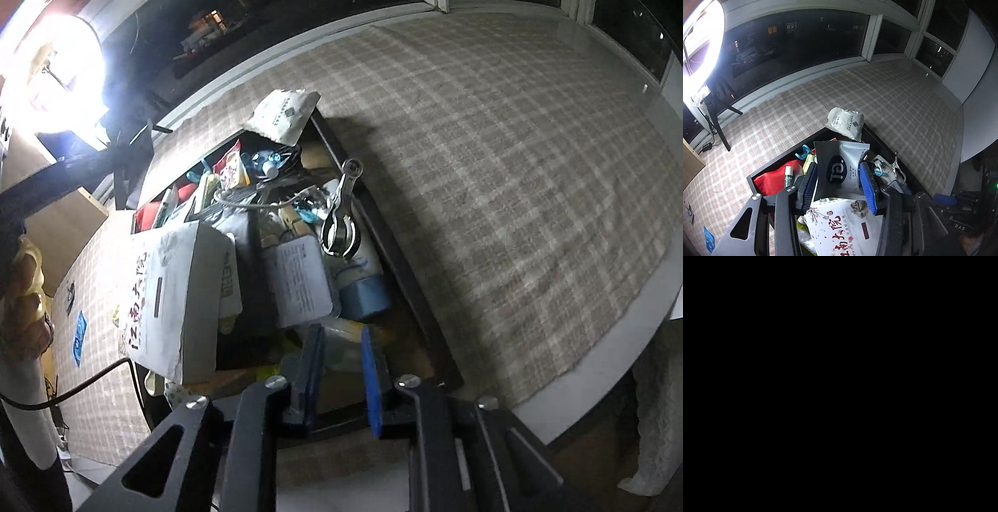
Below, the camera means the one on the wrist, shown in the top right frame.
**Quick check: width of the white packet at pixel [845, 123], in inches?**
about 2.5in

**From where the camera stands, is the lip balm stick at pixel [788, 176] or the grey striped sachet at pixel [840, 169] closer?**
the grey striped sachet

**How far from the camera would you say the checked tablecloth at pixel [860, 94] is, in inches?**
about 18.5in

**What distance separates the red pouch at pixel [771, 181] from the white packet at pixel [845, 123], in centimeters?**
about 21.8cm

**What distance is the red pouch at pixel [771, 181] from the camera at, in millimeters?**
about 216mm

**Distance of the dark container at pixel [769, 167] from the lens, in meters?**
about 0.237m

